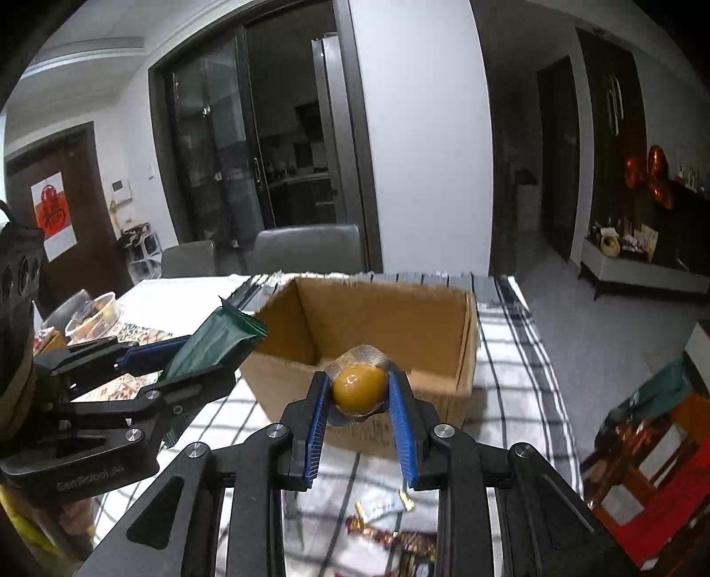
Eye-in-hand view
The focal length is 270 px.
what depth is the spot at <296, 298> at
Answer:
14.5 inches
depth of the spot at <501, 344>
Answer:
16.3 inches
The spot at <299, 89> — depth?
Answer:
104.7 inches
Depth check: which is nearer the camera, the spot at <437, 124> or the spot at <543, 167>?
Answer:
the spot at <437, 124>
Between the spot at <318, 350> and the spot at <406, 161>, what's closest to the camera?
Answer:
the spot at <318, 350>
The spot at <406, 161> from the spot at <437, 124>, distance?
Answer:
9.5 inches
